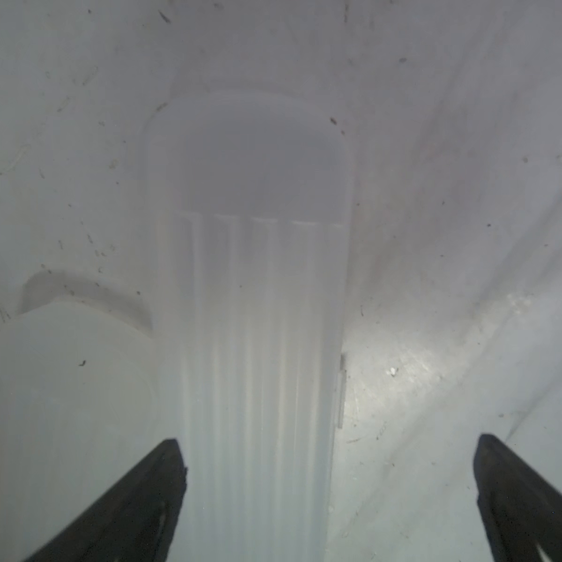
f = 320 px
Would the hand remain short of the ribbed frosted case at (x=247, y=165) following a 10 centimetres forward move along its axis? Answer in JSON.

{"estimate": false}

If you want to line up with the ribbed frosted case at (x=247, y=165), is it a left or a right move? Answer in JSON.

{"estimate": "left"}

